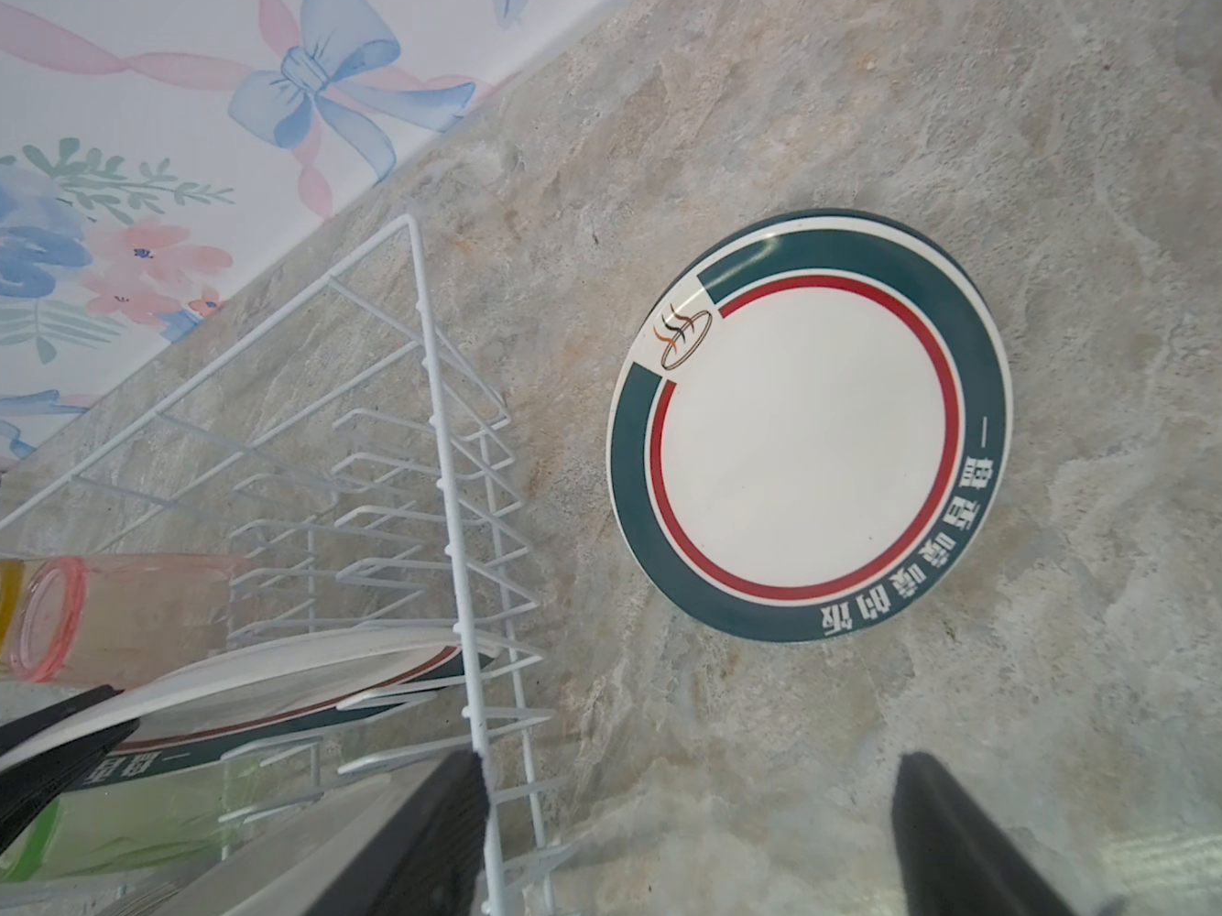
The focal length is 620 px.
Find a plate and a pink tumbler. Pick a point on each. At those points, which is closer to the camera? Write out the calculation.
Plate: pixel (811, 398), depth ≈ 28.1 cm
Pink tumbler: pixel (121, 619), depth ≈ 33.8 cm
Comparison: 28.1 < 33.8
Closer to the camera: plate
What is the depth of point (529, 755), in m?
0.305
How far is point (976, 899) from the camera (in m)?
0.068
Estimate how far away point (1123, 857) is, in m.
0.204
